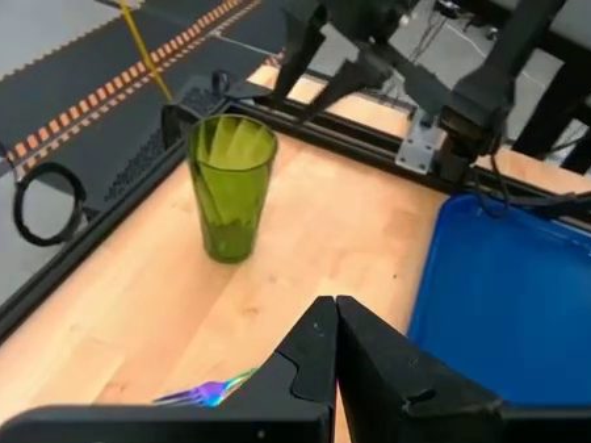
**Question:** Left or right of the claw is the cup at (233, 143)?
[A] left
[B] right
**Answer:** [A]

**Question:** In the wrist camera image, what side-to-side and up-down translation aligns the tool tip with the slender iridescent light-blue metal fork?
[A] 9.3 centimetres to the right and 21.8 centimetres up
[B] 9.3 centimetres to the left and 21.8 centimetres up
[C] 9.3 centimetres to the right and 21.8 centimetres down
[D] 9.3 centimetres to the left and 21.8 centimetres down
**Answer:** [D]

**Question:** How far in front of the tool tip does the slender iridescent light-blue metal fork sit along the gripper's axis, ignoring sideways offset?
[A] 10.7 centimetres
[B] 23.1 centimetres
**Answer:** [B]

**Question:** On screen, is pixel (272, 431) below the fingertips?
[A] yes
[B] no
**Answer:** [A]

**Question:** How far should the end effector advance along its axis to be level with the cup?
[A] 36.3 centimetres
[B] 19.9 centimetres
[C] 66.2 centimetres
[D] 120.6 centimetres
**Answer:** [A]

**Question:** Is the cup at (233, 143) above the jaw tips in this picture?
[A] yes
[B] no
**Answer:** [A]

